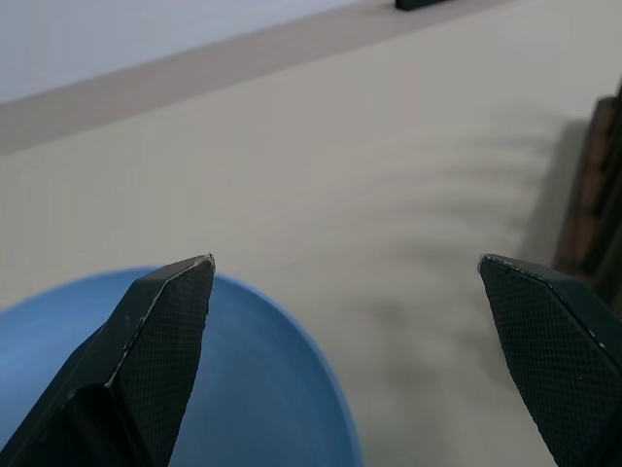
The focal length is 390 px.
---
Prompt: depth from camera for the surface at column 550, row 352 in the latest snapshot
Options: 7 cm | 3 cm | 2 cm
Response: 7 cm

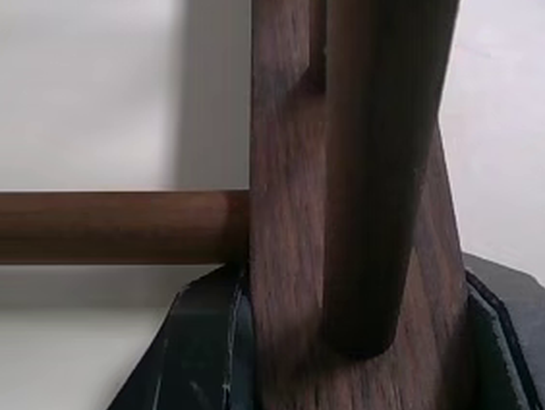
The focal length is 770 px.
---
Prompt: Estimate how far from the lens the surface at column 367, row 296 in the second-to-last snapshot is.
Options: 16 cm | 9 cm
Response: 16 cm

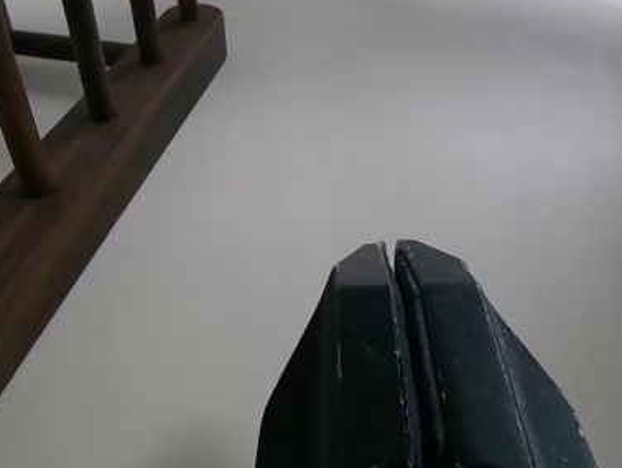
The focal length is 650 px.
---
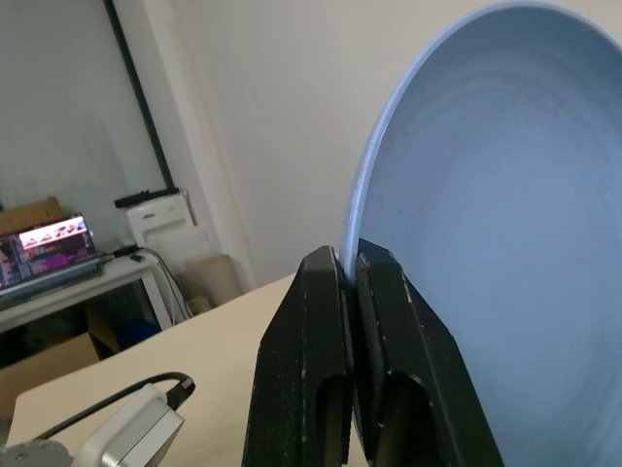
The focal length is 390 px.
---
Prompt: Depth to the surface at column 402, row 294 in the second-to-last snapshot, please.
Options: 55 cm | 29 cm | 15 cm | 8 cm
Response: 8 cm

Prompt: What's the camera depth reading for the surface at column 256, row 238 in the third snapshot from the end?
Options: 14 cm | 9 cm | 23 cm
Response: 9 cm

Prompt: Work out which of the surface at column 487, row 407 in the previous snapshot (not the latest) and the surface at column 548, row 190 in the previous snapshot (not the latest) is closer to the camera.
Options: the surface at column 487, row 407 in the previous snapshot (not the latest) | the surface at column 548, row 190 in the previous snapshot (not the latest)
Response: the surface at column 487, row 407 in the previous snapshot (not the latest)

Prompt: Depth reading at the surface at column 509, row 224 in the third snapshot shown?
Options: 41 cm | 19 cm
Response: 19 cm

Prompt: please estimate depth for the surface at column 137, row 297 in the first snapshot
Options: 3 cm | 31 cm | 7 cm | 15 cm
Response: 7 cm

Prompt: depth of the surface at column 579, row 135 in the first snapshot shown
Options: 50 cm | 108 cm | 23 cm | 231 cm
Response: 23 cm

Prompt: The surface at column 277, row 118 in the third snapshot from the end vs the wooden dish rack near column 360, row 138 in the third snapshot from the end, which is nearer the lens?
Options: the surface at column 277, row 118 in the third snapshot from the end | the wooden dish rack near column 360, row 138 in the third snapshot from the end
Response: the wooden dish rack near column 360, row 138 in the third snapshot from the end

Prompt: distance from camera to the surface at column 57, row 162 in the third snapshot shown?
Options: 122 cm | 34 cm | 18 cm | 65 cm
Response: 18 cm

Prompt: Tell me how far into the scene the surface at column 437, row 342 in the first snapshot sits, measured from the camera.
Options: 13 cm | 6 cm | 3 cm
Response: 13 cm

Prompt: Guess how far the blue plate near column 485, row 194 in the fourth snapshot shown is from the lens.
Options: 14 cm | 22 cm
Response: 14 cm

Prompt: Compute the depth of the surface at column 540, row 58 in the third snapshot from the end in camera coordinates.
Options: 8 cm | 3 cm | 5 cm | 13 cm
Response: 13 cm

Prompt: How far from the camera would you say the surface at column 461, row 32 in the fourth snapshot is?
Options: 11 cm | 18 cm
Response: 11 cm

